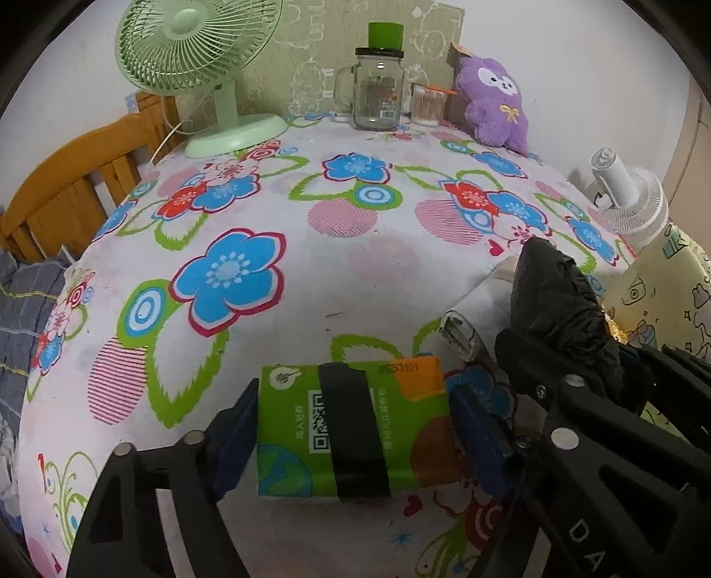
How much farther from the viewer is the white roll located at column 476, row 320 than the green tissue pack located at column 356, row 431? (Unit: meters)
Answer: 0.033
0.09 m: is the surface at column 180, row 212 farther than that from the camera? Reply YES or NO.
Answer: YES
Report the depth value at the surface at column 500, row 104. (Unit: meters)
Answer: 0.321
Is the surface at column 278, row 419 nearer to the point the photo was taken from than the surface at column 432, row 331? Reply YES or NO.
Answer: YES
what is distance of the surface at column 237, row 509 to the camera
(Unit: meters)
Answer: 0.085
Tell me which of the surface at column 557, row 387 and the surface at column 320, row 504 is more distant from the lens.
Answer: surface at column 320, row 504
